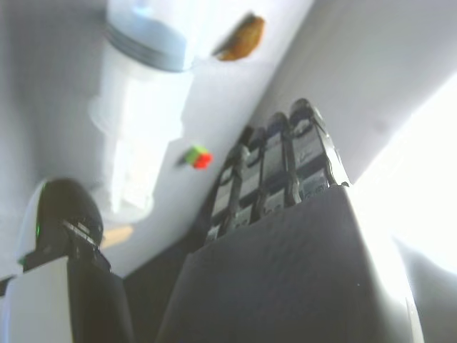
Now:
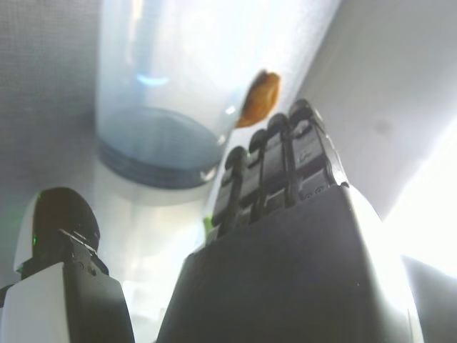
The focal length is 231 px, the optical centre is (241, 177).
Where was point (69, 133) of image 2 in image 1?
[93, 26]
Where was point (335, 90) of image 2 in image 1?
[329, 54]
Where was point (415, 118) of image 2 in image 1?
[396, 91]
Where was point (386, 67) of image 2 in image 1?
[377, 37]
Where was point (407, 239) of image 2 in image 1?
[373, 204]
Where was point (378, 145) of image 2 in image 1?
[360, 113]
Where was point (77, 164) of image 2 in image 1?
[95, 53]
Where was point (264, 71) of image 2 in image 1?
[252, 14]
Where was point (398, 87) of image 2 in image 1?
[385, 58]
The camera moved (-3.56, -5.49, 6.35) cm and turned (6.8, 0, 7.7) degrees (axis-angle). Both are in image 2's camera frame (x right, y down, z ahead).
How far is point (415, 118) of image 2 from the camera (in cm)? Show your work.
Match in image 1: (396, 91)
Lens distortion: small
With the camera's turn undone = (396, 91) rotated by (-6.8, 0, -7.7) degrees = (379, 102)
Parallax in x = 379 − 415 = -36 px
Pixels from centre = 379 − 241 = 138 px
Depth = (focal length × move right − pixels from centre × move ahead) / parallax = (231 × (-3.56) − 138 × 6.35) / (-36) = (-822.36 − 876.3) / (-36) = -1698.66 / (-36) = 47.2 cm
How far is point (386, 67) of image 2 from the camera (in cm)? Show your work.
Match in image 1: (377, 37)
Lens distortion: small
With the camera's turn undone = (377, 37) rotated by (-6.8, 0, -7.7) degrees = (351, 57)
Parallax in x = 351 − 386 = -35 px
Pixels from centre = 351 − 241 = 110 px
Depth = (focal length × move right − pixels from centre × move ahead) / parallax = (231 × (-3.56) − 110 × 6.35) / (-35) = (-822.36 − 698.5) / (-35) = -1520.86 / (-35) = 43.5 cm
